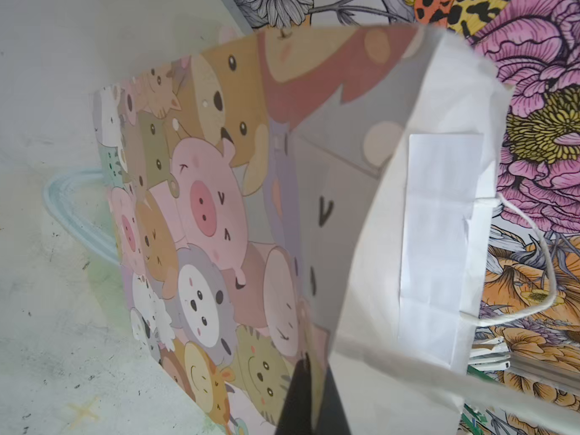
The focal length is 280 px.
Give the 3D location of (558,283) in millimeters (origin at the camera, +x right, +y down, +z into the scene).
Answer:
(471, 108, 454)

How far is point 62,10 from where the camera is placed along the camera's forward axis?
27.9cm

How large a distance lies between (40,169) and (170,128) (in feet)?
0.649

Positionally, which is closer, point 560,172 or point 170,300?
point 170,300

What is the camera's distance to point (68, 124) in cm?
28.2

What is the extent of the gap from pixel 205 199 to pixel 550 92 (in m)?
0.357

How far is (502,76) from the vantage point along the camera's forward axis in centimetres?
28.4

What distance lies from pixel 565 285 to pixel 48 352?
71.9 centimetres

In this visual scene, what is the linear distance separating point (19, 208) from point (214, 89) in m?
0.251

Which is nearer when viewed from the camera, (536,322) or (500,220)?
(500,220)

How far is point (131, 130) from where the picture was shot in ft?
0.635

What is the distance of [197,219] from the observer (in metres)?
0.150

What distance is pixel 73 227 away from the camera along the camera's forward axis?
0.936 ft

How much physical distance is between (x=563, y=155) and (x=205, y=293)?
41.0 centimetres

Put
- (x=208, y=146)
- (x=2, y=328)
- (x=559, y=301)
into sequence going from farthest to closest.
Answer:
1. (x=559, y=301)
2. (x=2, y=328)
3. (x=208, y=146)

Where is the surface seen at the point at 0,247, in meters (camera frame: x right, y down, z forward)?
(-0.239, 0.024, 0.258)

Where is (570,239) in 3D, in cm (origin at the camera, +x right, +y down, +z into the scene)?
(41.3, 3.0, 37.9)

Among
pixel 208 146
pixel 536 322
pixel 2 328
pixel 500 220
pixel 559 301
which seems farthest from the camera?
pixel 536 322

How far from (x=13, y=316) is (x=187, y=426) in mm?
209

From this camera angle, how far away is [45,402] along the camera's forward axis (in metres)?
0.276

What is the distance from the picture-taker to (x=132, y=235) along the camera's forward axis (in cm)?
23.0

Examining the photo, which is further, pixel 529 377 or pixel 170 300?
pixel 529 377

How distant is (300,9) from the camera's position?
14.22 inches
